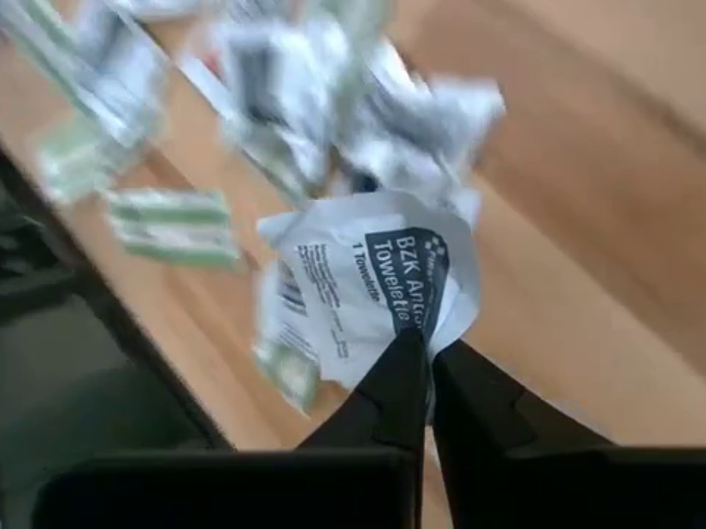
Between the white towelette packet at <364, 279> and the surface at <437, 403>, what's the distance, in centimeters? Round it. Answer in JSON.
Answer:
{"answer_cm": 3}
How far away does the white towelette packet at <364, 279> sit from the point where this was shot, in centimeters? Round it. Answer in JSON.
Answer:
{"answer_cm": 11}
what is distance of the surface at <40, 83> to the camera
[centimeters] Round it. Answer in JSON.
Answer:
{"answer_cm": 26}
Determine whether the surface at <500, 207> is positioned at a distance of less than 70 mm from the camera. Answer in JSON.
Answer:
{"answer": false}
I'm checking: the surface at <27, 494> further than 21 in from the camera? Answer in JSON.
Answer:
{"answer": false}
